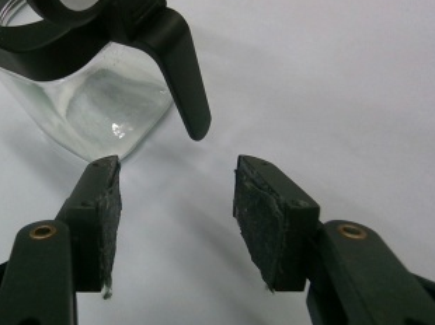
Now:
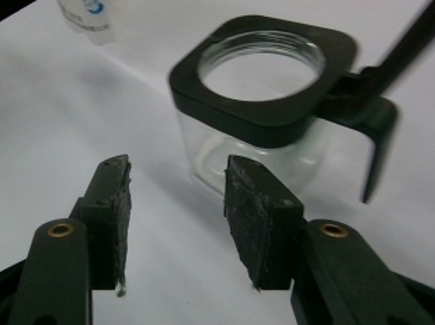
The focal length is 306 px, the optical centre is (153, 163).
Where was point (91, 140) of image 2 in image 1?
out of view
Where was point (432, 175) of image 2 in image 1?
[282, 106]
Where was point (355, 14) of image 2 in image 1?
out of view
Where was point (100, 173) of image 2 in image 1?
on the gripper
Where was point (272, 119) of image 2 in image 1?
[36, 47]
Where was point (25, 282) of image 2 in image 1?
on the gripper
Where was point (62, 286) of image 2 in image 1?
on the gripper
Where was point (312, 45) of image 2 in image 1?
out of view
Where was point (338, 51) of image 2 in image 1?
out of view
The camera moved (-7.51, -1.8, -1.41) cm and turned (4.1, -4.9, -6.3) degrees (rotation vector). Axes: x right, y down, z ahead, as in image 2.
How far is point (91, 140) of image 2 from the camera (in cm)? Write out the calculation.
Match in image 1: out of view, so can't triangulate
Depth by eye ≈ 25.9 cm
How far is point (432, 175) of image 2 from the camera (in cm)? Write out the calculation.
Match in image 1: (282, 106)
Lens distortion: small
With the camera's turn undone = (282, 106) rotated by (-4.1, 4.9, 6.3) degrees = (317, 143)
Disparity in x = 317 − 432 = -115 px
Pixels from centre = 317 − 153 = 164 px
Depth = (focal length × move right − pixels from centre × move ahead) ÷ disparity = (306 × (-7.51) − 164 × (-1.41)) ÷ (-115) = (-2298.06 − (-231.24)) ÷ (-115) = -2066.82 ÷ (-115) = 18.0 cm
